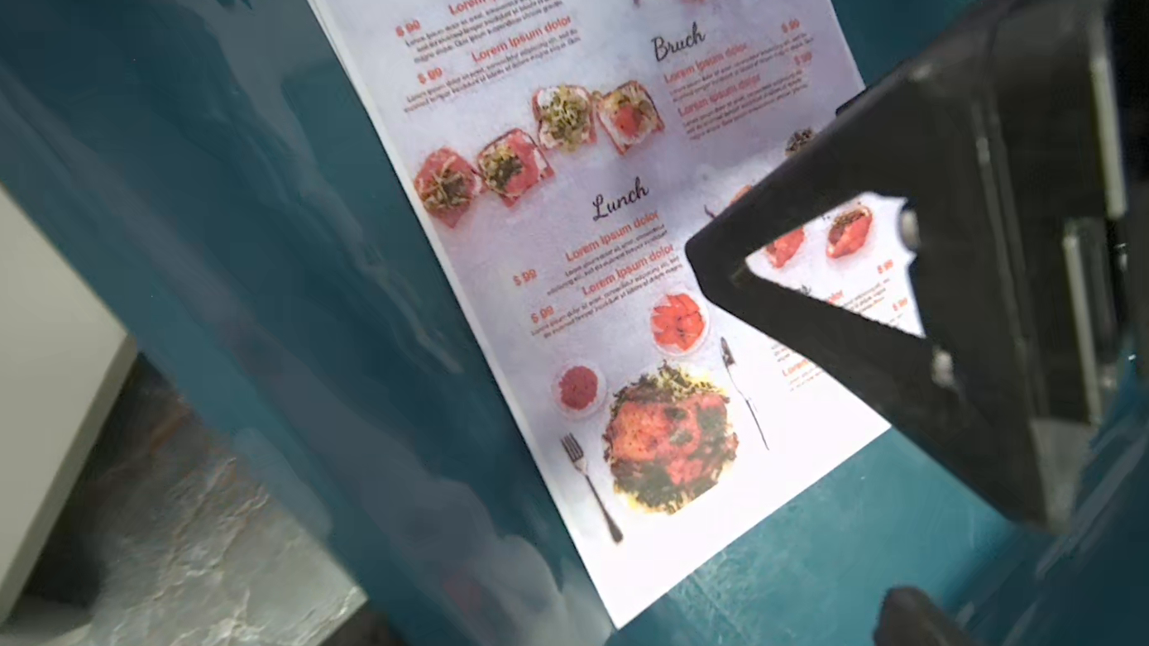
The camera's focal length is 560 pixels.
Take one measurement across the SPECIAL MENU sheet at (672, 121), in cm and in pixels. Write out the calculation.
Actual size ≈ 14.1 cm
Edge pixels: (431, 241), (843, 37)
Apparent size = √((843 − 431)² + (241 − 37)²) = 460 px
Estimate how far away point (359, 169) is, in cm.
14.2
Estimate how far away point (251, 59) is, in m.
0.134
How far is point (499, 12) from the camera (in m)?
0.150
